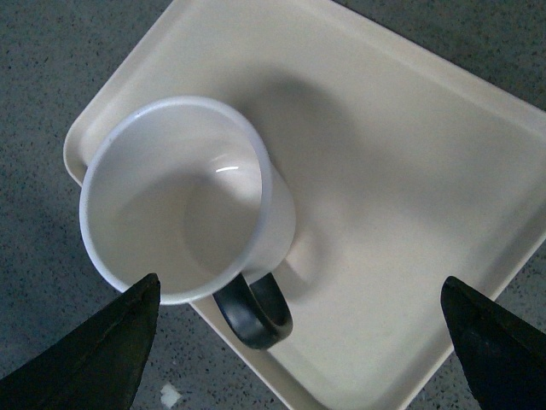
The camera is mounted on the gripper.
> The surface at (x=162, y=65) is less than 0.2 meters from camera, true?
No.
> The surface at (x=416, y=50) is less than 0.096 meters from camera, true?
No.
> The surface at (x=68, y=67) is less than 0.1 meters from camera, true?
No.
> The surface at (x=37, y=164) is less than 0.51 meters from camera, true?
Yes.
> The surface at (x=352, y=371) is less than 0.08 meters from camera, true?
No.
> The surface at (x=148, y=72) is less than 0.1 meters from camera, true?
No.
